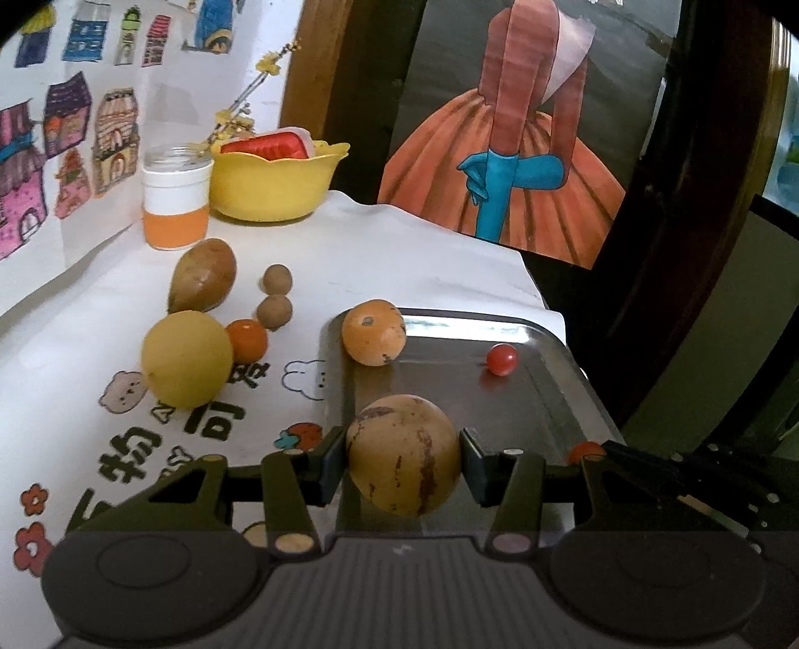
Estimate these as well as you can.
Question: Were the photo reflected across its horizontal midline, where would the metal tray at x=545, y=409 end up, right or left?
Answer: right

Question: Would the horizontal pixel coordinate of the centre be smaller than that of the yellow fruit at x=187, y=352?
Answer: no

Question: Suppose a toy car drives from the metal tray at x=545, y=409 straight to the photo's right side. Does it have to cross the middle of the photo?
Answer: no

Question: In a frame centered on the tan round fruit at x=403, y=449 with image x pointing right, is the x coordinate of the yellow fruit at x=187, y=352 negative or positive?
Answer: negative

